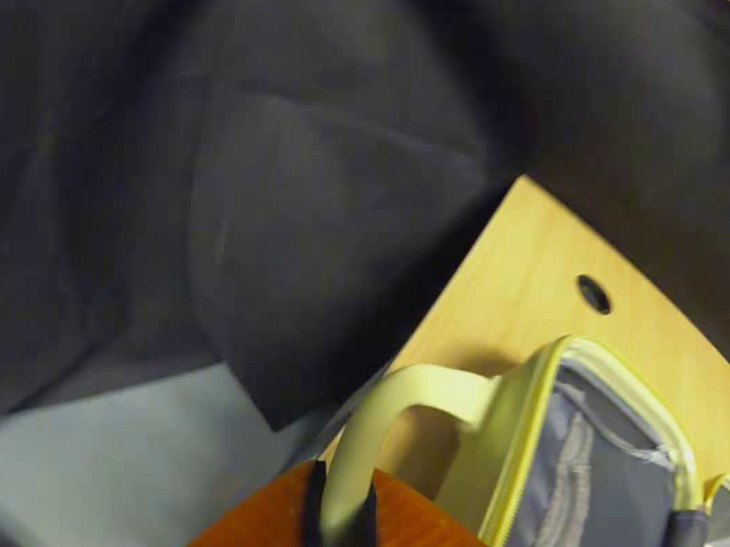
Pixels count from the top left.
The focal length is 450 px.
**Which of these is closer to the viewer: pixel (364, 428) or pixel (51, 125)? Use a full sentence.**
Between pixel (364, 428) and pixel (51, 125), the lens is nearest to pixel (364, 428).

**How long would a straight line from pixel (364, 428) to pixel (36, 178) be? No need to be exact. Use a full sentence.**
The straight-line distance between pixel (364, 428) and pixel (36, 178) is 0.47 m.

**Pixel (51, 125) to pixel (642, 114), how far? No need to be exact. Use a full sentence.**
Measured in 3D, the distance from pixel (51, 125) to pixel (642, 114) is 0.61 m.

